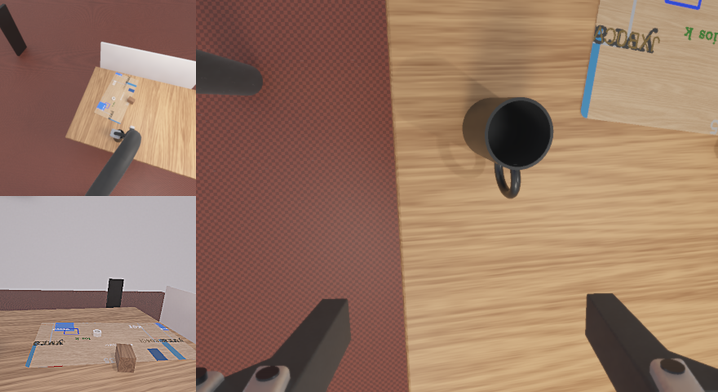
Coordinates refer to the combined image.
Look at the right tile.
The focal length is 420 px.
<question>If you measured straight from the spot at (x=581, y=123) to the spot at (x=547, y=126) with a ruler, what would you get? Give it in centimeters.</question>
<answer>Around 12.1 centimeters.</answer>
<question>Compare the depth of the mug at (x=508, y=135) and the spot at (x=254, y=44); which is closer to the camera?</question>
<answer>That would be the mug at (x=508, y=135).</answer>
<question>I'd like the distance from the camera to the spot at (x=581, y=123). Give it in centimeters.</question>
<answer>The camera is 49.7 centimeters from the spot at (x=581, y=123).</answer>
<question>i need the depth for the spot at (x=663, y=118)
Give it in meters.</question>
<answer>Its depth is about 0.515 meters.</answer>
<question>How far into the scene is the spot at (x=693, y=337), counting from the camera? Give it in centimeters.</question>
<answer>60.4 centimeters or so.</answer>
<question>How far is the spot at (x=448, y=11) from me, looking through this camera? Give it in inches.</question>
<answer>Somewhere near 17.3 inches.</answer>
